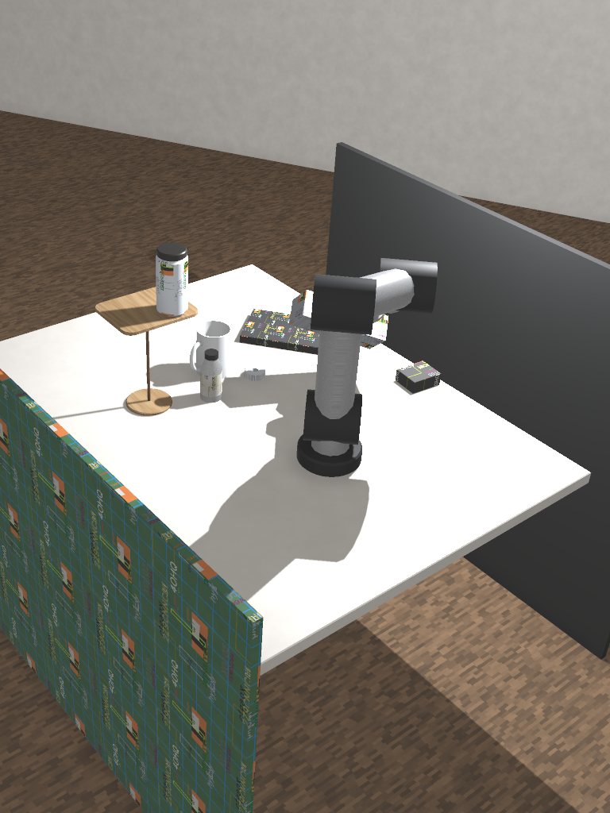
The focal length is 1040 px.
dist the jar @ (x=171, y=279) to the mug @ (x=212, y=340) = 0.27 m.
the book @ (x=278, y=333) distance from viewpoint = 2.52 m.
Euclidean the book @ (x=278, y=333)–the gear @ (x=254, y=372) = 0.19 m.
